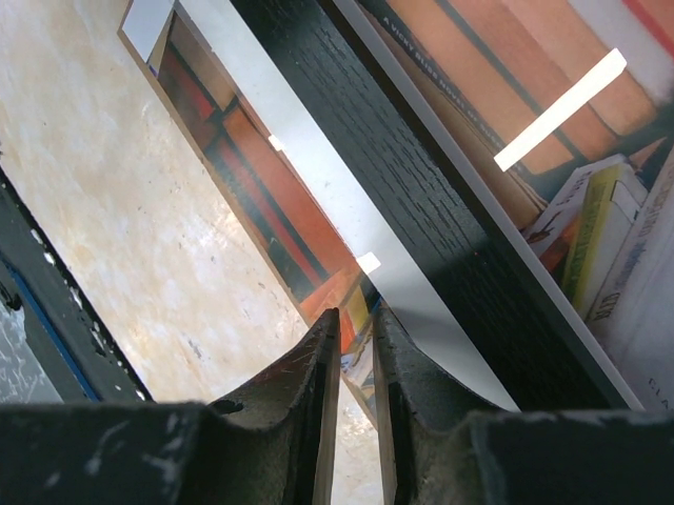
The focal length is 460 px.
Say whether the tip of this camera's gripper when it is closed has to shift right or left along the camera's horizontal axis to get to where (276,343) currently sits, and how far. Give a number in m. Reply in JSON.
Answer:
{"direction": "left", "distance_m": 0.032}

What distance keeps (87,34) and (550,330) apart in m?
0.218

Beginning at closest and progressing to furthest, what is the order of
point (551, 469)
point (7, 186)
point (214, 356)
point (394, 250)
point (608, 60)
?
point (551, 469) → point (608, 60) → point (394, 250) → point (214, 356) → point (7, 186)

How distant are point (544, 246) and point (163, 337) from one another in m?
0.209

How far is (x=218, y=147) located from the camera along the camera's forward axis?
6.85 inches

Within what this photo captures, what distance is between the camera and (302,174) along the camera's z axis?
0.152 meters

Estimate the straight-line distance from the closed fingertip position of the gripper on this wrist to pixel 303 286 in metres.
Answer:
0.029

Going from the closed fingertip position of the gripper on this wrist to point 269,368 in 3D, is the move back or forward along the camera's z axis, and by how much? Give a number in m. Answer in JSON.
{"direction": "back", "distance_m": 0.054}

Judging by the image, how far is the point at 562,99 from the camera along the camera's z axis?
9.8 centimetres

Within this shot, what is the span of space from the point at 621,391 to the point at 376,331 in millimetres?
67

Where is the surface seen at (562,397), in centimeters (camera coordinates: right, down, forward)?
(5.2, 3.3, 10.0)

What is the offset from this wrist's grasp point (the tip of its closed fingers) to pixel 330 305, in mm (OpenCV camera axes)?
(-9, -3, 15)

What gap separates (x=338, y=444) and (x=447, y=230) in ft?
0.403

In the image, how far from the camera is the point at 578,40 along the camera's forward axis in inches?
3.65

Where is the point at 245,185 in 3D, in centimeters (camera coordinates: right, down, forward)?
(-3.3, -2.5, 17.2)

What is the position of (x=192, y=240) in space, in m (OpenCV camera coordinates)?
(-0.064, -0.005, 0.206)

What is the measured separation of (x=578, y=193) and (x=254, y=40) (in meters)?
0.108

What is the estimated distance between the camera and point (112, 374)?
31.0 cm

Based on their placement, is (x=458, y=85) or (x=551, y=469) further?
(x=458, y=85)

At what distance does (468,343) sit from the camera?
130mm

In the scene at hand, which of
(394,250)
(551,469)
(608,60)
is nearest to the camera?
(551,469)

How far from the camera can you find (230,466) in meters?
0.041

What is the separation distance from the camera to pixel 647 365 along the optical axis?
0.104 m

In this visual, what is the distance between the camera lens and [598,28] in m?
0.090

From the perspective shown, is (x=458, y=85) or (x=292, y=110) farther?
(x=292, y=110)

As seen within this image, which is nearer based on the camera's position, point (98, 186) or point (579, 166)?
point (579, 166)

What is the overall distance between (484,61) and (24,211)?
12.43 inches
